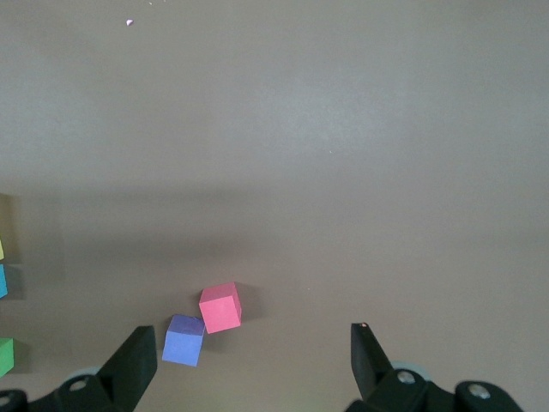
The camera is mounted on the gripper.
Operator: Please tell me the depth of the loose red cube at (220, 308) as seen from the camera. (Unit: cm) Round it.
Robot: In camera coordinates, the loose red cube at (220, 308) has a depth of 57 centimetres.
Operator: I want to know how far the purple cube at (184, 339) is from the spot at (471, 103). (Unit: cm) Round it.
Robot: Between the purple cube at (184, 339) and the spot at (471, 103), the distance is 65 centimetres.
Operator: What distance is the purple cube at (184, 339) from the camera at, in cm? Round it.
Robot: From where the picture was taken, the purple cube at (184, 339) is about 58 centimetres away.
